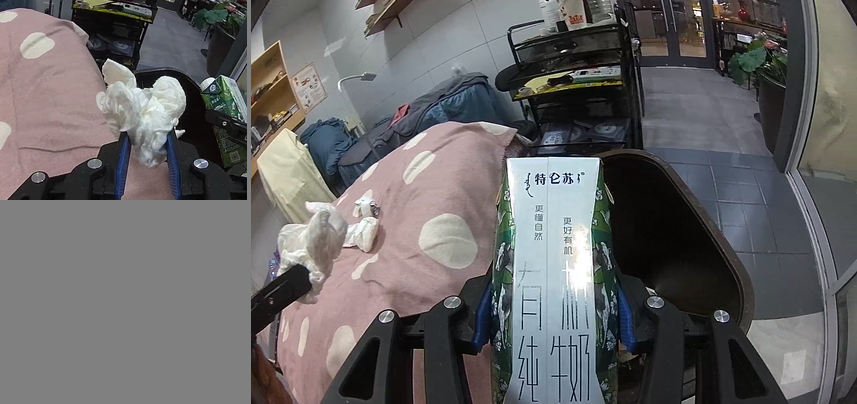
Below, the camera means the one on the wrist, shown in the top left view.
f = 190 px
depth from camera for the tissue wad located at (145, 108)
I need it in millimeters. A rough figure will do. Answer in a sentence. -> Measured from the camera, the tissue wad located at (145, 108) is 123 millimeters away.
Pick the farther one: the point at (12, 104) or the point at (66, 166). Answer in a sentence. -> Depth comparison of the point at (12, 104) and the point at (66, 166): the farther is the point at (12, 104).
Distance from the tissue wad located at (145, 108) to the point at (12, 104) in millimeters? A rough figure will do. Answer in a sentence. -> Between the point at (12, 104) and the tissue wad located at (145, 108), the distance is 235 millimeters.
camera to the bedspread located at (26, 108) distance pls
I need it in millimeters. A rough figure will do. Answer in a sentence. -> Measured from the camera, the bedspread located at (26, 108) is 249 millimeters away.
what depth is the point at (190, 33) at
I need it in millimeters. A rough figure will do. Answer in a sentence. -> Along the camera's viewing axis, the point at (190, 33) is 3107 millimeters out.
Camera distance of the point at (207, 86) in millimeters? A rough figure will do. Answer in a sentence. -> The camera is separated from the point at (207, 86) by 247 millimeters.
